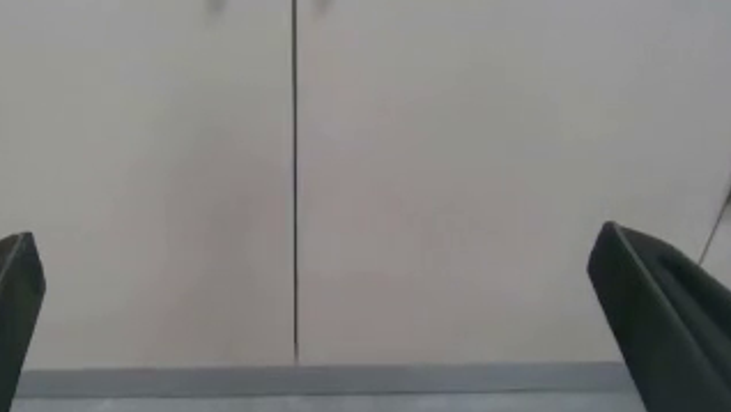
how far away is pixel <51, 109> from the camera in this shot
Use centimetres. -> 60.8 cm
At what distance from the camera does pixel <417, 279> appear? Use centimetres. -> 77.2 cm
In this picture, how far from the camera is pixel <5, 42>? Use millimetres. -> 569 mm
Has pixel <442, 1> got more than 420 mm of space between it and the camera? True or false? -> true
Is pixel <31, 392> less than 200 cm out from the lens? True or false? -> true
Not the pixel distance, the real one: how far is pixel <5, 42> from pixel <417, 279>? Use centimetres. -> 44.2 cm
